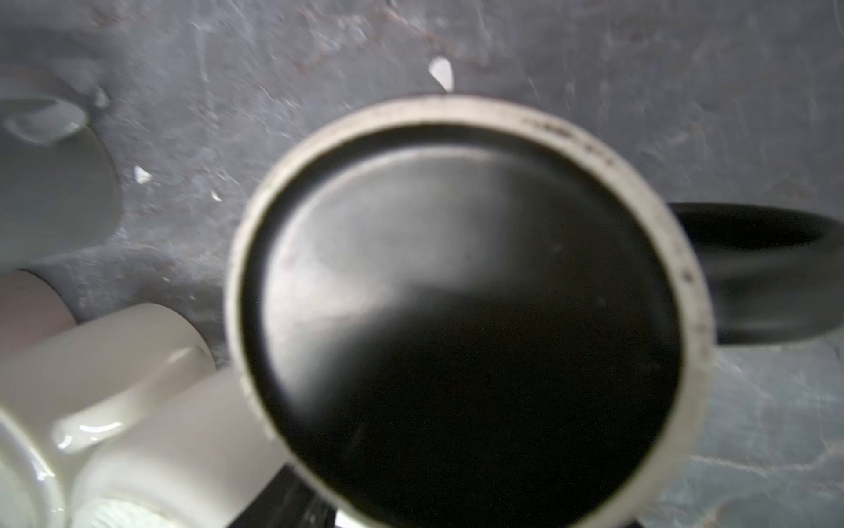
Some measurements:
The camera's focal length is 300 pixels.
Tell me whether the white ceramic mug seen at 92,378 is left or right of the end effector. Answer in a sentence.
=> Horizontally, the white ceramic mug seen at 92,378 is offset from the gripper to the left.
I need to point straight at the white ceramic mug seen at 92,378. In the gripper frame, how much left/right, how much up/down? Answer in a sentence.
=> The sideways and vertical offset from the gripper's axis to the white ceramic mug seen at 92,378 is 16.4 cm left and 2.8 cm down.
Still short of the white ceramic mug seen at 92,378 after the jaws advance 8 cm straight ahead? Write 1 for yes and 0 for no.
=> 0
